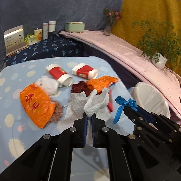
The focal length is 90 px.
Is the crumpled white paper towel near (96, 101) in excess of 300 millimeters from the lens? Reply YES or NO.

NO.

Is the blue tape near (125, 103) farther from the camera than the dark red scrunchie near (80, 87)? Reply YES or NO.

NO.

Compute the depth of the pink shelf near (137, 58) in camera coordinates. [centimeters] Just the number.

59.0

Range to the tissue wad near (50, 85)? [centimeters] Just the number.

25.3

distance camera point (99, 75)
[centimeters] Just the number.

37.2

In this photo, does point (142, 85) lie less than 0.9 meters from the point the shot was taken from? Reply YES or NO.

YES.

